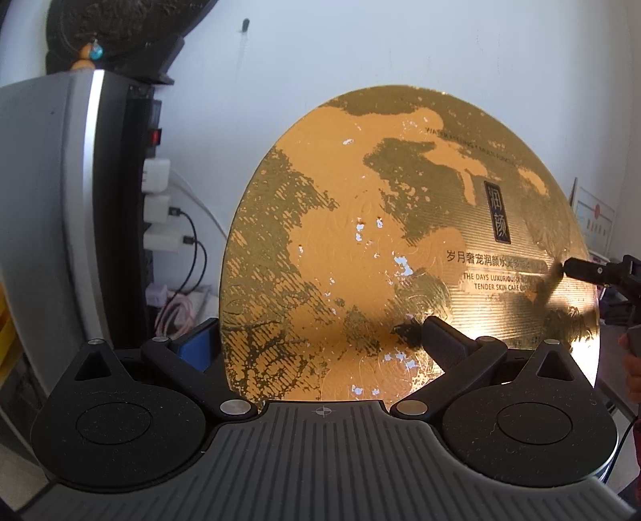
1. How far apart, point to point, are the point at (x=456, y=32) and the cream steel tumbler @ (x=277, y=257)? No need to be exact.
I can't tell, because I don't see any cream steel tumbler.
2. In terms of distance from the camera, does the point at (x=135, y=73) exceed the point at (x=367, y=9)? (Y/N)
N
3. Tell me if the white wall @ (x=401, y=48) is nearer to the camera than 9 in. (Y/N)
N
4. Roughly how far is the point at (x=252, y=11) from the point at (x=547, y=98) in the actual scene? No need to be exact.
Between the point at (x=252, y=11) and the point at (x=547, y=98), the distance is 29 in.
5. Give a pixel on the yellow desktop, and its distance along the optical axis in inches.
I'd need a view that shows the yellow desktop, and this one doesn't.
